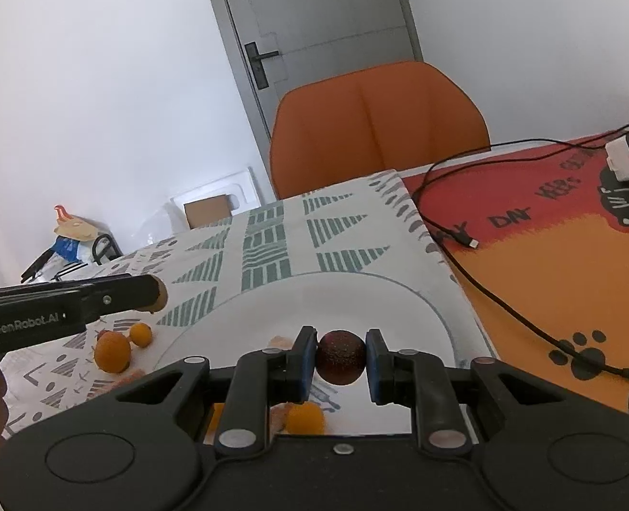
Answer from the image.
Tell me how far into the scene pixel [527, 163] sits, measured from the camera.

43.8 cm

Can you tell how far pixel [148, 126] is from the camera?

160.6 cm

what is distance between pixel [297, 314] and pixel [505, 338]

15.6 cm

